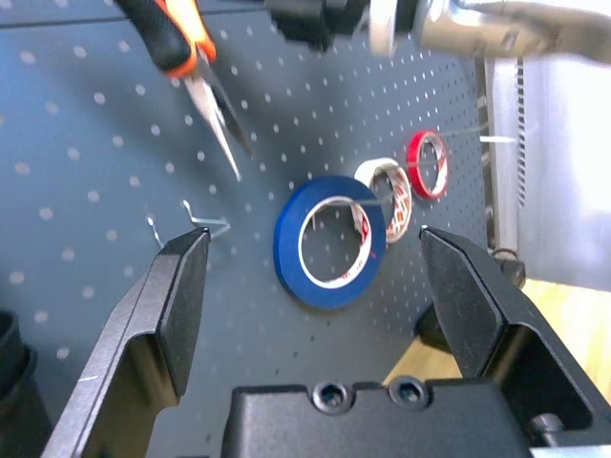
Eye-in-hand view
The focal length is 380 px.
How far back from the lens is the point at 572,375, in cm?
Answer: Around 6.9cm.
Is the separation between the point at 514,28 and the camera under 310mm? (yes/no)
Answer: Yes.
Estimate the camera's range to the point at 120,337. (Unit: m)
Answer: I'd estimate 0.076m.
